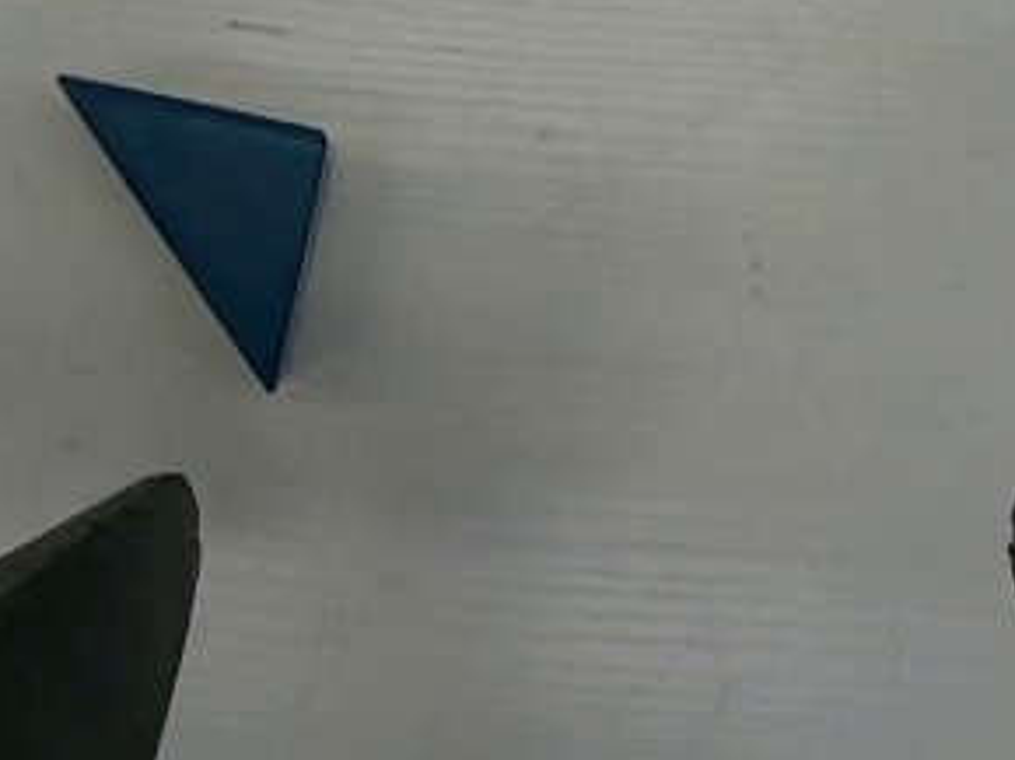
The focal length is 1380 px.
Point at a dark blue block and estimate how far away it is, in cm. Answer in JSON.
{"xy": [225, 183], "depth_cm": 20.0}
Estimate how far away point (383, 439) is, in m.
0.23
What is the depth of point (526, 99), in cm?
23.6
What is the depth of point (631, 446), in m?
0.24
